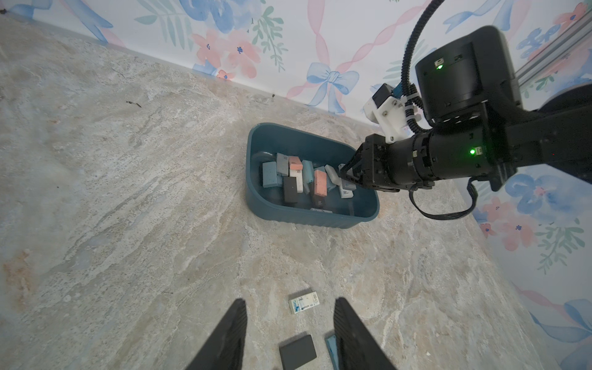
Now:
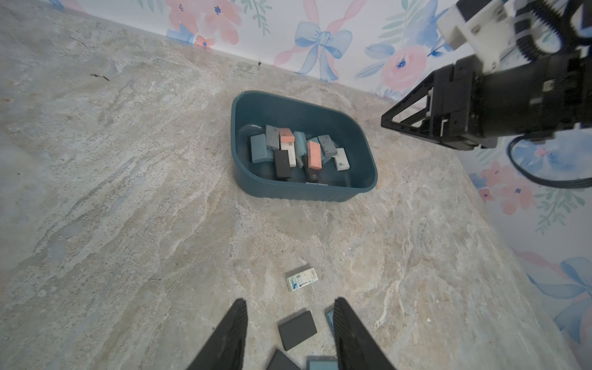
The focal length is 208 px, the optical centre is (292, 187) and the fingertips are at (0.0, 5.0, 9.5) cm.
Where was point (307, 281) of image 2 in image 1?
[309, 305]
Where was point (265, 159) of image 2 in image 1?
[275, 184]
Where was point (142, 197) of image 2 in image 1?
[161, 214]
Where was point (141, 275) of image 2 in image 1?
[155, 288]
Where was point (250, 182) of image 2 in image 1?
[260, 205]
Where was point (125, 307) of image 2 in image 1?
[139, 318]
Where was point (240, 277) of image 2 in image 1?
[246, 296]
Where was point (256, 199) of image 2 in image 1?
[264, 221]
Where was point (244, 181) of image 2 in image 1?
[254, 204]
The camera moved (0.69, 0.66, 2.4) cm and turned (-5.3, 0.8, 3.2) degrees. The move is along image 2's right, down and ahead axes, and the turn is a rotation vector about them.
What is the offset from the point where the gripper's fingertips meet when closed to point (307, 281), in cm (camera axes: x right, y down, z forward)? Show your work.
Match in image 1: (309, 305)
Lens distortion: small
Without the rotation = (309, 305) rotated by (5.3, -0.8, -3.2) degrees = (311, 280)
Parallax in x = 311 - 307 = 4 px, too small to triangulate
Depth by eye ≈ 28.1 cm
Right of the camera ≈ 2.2 cm
Down from the camera ≈ 11.9 cm
From the fingertips = (right, down, depth) - fingertips = (2.2, 11.9, 28.1) - (0.0, 5.0, 9.5) = (2.2, 6.9, 18.6) cm
Would closing now pinch that exact spot? no
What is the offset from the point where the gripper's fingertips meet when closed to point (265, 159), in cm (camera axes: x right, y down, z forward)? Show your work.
Match in image 1: (275, 184)
Lens distortion: small
Without the rotation = (275, 184) rotated by (5.3, -0.8, -3.2) degrees = (271, 166)
Parallax in y = 166 - 159 = 7 px, too small to triangulate
Depth by eye ≈ 32.8 cm
Right of the camera ≈ -4.2 cm
Down from the camera ≈ -4.2 cm
From the fingertips = (right, down, depth) - fingertips = (-4.2, -4.2, 32.8) - (0.0, 5.0, 9.5) = (-4.2, -9.2, 23.3) cm
Would closing now pinch that exact spot? no
